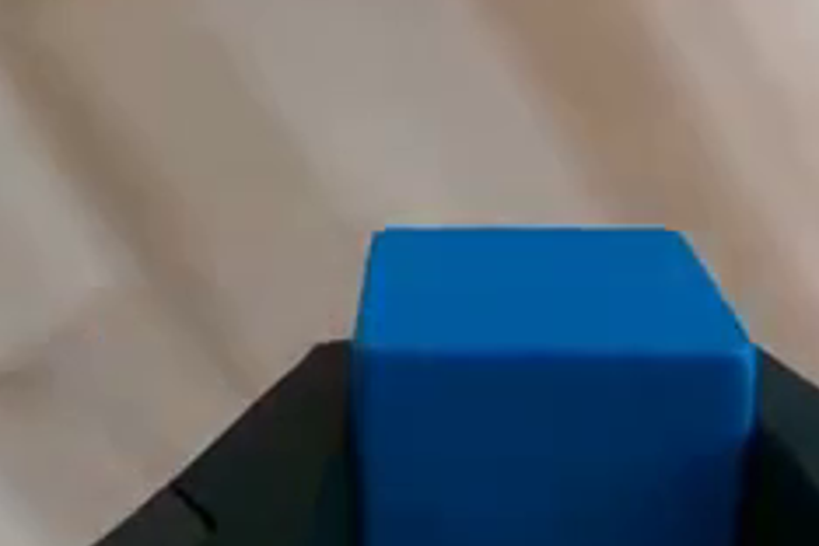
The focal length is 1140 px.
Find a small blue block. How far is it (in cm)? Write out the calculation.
Location: (551, 348)
Opposite edges: (358, 462), (740, 462)
Apparent size = 740 − 358 = 382 px
Real size ≈ 2.8 cm
Depth = focal length × real size / apparent size = 1140 × 2.8 / 382 = 8.4 cm
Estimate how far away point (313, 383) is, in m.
0.096
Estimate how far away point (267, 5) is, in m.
0.223
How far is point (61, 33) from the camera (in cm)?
21.1
